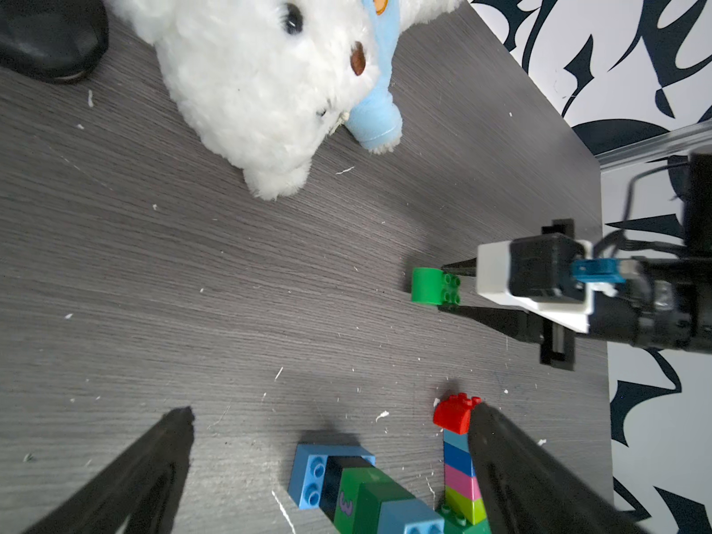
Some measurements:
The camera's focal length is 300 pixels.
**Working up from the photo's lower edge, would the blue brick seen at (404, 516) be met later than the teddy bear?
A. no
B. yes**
A

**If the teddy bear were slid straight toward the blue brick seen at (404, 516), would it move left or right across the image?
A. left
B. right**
B

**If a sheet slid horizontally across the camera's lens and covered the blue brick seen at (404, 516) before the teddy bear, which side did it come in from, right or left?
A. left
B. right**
B

